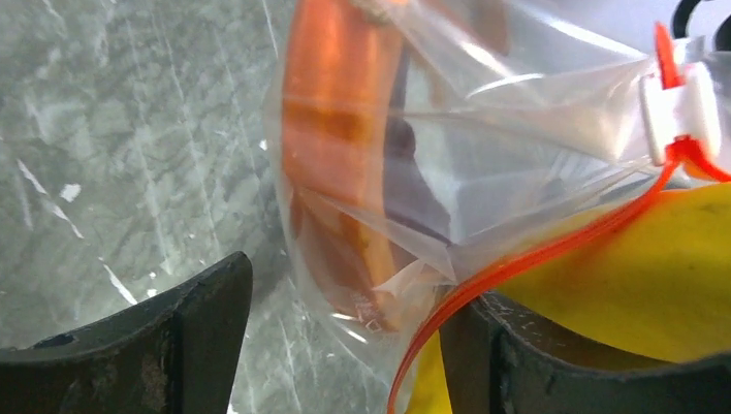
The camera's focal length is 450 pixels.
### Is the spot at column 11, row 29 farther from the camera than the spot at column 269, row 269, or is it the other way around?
The spot at column 269, row 269

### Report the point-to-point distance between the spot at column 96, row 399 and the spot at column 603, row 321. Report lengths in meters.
0.108 metres

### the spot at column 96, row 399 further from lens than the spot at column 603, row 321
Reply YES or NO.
NO

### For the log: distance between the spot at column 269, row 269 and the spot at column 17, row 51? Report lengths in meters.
0.163 metres

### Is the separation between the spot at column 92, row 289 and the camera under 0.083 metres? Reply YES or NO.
NO

